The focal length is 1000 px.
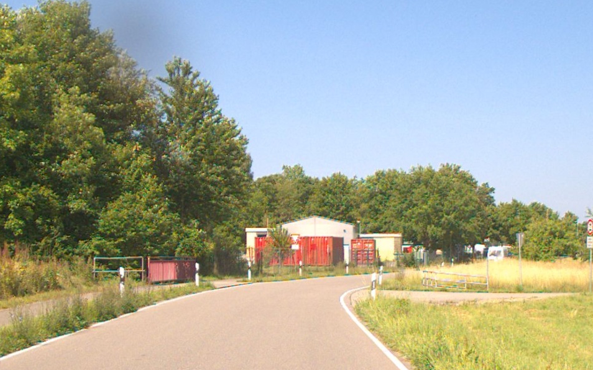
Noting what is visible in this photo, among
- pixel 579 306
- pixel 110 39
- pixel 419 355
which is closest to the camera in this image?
pixel 419 355

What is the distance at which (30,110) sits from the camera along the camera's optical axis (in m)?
47.9

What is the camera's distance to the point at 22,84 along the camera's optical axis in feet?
150

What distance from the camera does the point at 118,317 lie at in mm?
24493

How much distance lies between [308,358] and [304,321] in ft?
28.3

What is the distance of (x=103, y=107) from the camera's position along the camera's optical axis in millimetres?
54789

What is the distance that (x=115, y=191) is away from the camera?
4900 cm

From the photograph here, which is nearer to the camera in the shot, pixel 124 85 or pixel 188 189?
pixel 124 85

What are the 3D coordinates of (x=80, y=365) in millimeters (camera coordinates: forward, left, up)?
(13844, 2996, -2386)

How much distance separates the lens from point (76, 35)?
180 feet

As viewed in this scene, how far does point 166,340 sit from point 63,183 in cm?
3277

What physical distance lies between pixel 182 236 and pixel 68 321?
3686 cm

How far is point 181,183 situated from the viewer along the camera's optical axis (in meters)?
62.9

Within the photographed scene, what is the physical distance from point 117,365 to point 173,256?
1347 inches

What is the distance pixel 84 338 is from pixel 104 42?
39.8 metres

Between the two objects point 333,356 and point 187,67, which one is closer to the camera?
point 333,356

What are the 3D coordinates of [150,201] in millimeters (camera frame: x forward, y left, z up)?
(48839, 7077, -783)

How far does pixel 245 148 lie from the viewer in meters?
63.5

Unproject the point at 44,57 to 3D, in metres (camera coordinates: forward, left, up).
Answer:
(54.04, 13.36, 6.42)

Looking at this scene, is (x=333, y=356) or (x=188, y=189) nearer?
(x=333, y=356)

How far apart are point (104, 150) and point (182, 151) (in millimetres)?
10681

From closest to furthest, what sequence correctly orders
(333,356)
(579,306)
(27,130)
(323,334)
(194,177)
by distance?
(333,356), (323,334), (579,306), (27,130), (194,177)

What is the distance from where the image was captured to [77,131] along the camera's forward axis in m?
48.2
